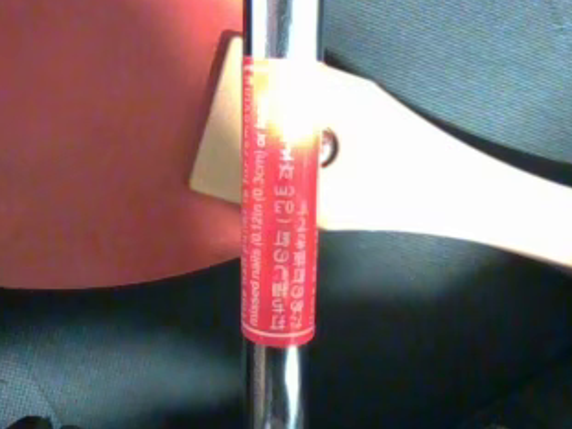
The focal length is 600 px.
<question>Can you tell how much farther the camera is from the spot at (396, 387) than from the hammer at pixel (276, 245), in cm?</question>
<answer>6.8</answer>
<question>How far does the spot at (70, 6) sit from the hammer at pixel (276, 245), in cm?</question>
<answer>7.9</answer>
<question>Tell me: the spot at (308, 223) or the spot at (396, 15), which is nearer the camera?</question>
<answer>spot at (308, 223)</answer>
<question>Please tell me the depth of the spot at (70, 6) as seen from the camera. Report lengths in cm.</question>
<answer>12.5</answer>
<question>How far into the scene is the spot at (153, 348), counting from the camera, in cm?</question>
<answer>13.6</answer>
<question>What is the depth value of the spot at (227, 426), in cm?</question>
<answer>13.9</answer>
